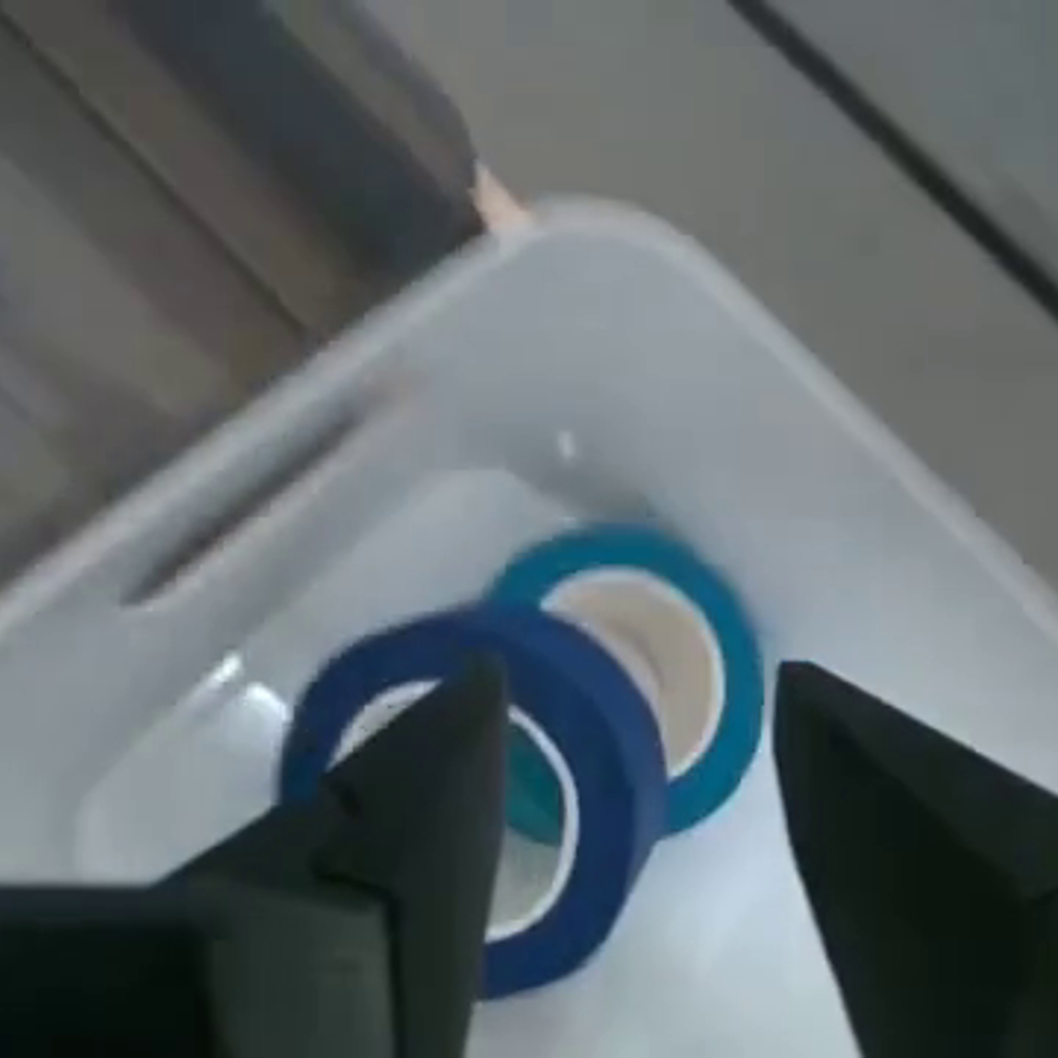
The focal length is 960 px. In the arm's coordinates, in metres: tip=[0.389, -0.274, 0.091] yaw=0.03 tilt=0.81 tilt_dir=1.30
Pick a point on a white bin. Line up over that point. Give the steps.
White bin: pixel (574, 383)
Spot straight below the gripper: (541, 760)
Offset right in the picture ≈ 0.008 m
Offset up in the picture ≈ 0.074 m
Picture right, in the arm's axes = (cos(yaw), sin(yaw)) = (cos(0.03), sin(0.03)) = (1.000, 0.030)
Picture up, in the arm's axes = (-sin(yaw), cos(yaw)) = (-0.030, 1.000)
Move = offset right * picture right + offset up * picture up = 0.008 * (1.000, 0.030) + 0.074 * (-0.030, 1.000) = (0.006, 0.074) m
Goal = tip + move = (0.389, -0.274) + (0.006, 0.074) = (0.395, -0.200) m
Distance to move = sqrt(0.006^2 + 0.074^2) = 0.074 m
Lined up to begin with (within 0.02 m)? 0.074 >= 0.02, so no
